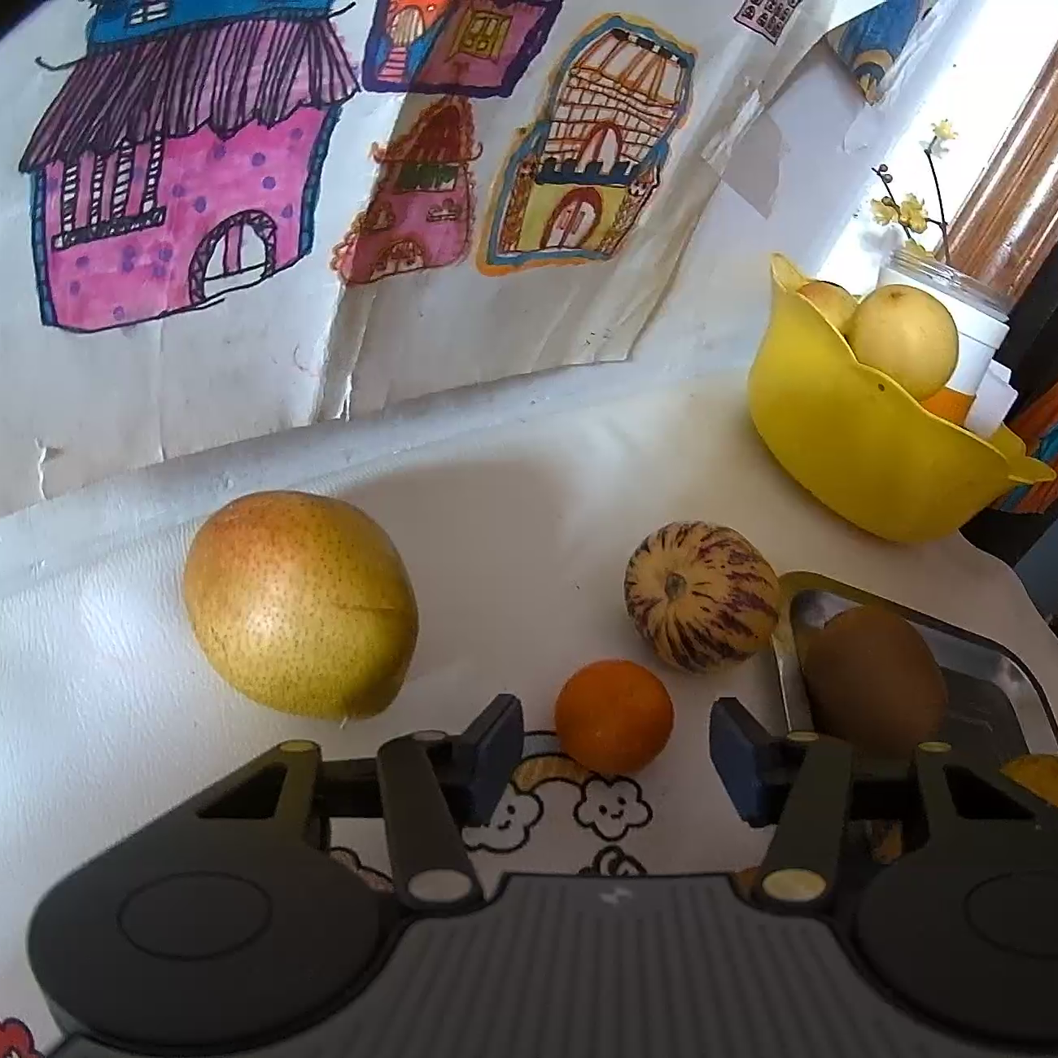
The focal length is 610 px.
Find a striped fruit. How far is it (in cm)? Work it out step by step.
Location: (699, 589)
Opposite edges: (653, 533), (749, 656)
Apparent span = sqrt((749 - 653)^2 + (656 - 533)^2) = 156 px
Physical span: about 5.1 cm
Distance = focal length * physical span / apparent span = 610 * 5.1 / 156 = 19.9 cm
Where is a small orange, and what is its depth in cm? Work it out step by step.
Location: (613, 710)
Opposite edges: (555, 717), (673, 717)
Apparent span = 673 - 555 = 118 px
Physical span: about 3.3 cm
Distance = focal length * physical span / apparent span = 610 * 3.3 / 118 = 17.1 cm
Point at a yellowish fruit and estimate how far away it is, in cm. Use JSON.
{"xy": [301, 608], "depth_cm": 11.3}
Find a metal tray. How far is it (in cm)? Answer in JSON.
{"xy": [998, 718], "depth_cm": 27.2}
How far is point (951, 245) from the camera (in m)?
0.355
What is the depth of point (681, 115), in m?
0.185
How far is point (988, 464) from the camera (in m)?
0.259
